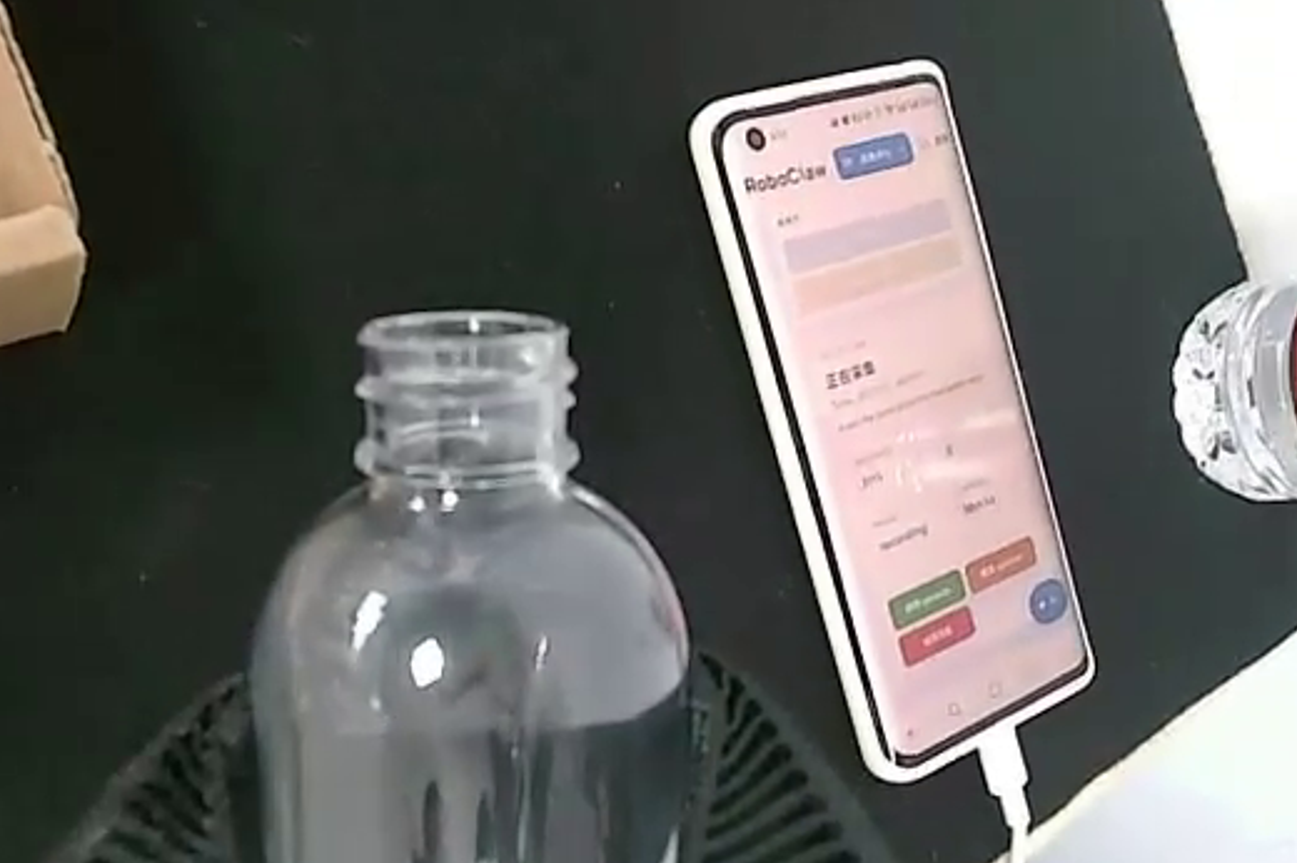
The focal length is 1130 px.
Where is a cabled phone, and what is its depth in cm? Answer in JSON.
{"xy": [894, 407], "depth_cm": 26.8}
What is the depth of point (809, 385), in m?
0.259
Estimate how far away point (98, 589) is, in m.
0.204
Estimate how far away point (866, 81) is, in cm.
26.7
